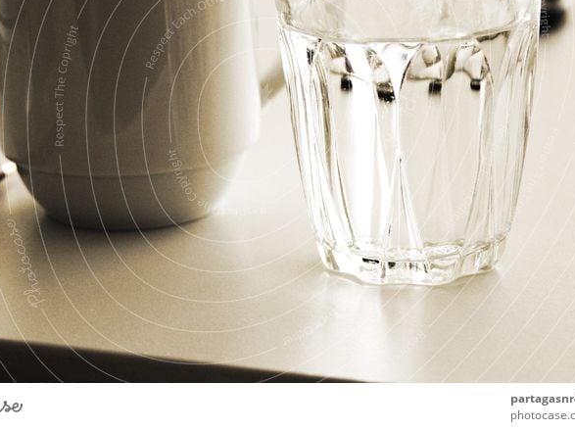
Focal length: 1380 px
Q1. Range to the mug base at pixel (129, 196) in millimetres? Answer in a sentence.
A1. It's about 393 millimeters away.

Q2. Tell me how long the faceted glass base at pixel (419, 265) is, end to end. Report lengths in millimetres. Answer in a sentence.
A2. It measures roughly 47 millimeters.

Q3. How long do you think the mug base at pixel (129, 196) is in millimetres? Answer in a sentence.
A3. I'd say 54 millimeters.

